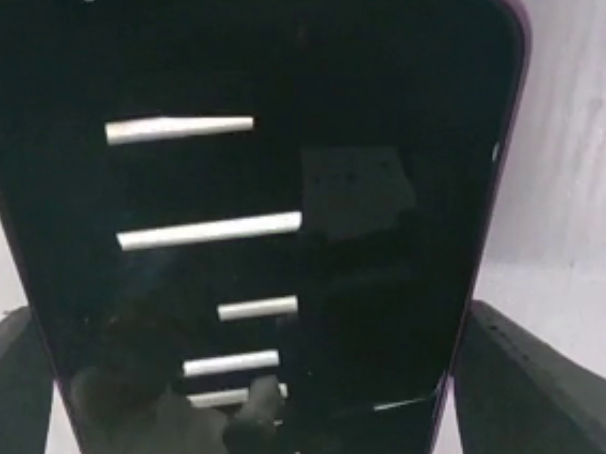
Question: Please give distance of the surface at <482, 324> from the surface at <69, 129>. Measure in inches. Round it.
Answer: Measured in 3D, the distance from the surface at <482, 324> to the surface at <69, 129> is 3 inches.

Question: Need to know if the surface at <69, 129> is further from the camera than the surface at <103, 425>.
Answer: No

Question: Of the phone at <243, 245> and the surface at <324, 54>, which lies nearer to the camera?
Answer: Of the phone at <243, 245> and the surface at <324, 54>, the shallower in depth is the surface at <324, 54>.

Question: What's the range from the camera to the surface at <129, 187>? Measure in inches. Round it.
Answer: The distance between the lens and the surface at <129, 187> is 5 inches.

Question: the surface at <482, 324> further from lens than the surface at <228, 140>
Answer: Yes

Question: How much is the distance from the surface at <450, 7> to the phone at <243, 245>? Measure in inches. Round it.
Answer: In the real scene, the surface at <450, 7> and the phone at <243, 245> are separated by 2 inches, point to point.

Question: Distance of the surface at <450, 7> from the lens? Measure in inches. Round it.
Answer: Relative to the camera, the surface at <450, 7> sits at a depth of 4 inches.

